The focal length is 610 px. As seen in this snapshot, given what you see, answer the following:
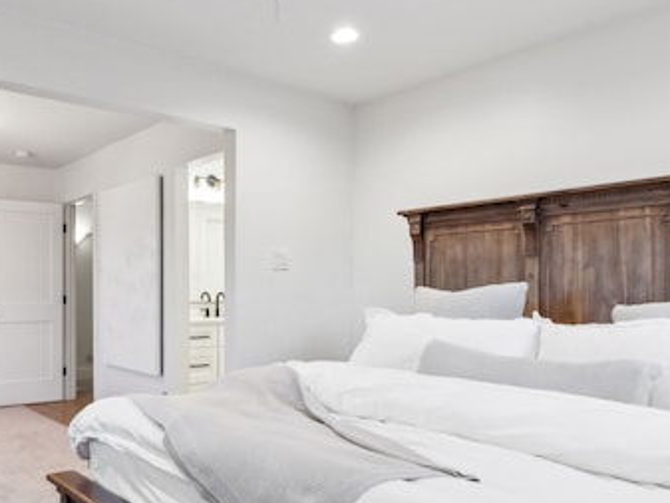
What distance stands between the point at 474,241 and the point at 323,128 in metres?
1.35

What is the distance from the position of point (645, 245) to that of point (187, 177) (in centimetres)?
306

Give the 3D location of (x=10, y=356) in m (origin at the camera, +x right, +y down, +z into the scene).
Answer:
(-3.22, 1.04, 5.56)

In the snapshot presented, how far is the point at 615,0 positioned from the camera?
312 centimetres

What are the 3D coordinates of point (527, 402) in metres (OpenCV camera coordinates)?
(0.53, 0.43, 1.76)

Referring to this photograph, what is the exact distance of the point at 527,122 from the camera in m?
3.60

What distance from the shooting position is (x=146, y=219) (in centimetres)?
487

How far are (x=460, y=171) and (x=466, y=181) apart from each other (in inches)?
3.1

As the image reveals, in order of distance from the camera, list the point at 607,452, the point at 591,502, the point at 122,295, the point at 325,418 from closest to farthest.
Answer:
1. the point at 591,502
2. the point at 607,452
3. the point at 325,418
4. the point at 122,295

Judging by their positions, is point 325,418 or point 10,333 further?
point 10,333

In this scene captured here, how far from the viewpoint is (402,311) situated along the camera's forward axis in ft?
13.1

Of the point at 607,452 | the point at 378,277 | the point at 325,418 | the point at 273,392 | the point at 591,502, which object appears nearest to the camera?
the point at 591,502

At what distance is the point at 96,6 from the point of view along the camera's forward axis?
112 inches

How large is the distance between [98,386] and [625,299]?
4.43 meters

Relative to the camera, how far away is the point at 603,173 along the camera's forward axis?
3.31 metres

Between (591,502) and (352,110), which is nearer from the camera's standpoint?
(591,502)

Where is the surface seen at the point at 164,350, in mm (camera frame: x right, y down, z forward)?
(-1378, 800, 4675)

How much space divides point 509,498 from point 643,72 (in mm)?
2654

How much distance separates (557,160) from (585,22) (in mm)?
667

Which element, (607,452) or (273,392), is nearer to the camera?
(607,452)

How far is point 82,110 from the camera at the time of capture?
14.0 ft

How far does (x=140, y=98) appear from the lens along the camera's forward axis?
10.6ft

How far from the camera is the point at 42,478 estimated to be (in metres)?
3.31
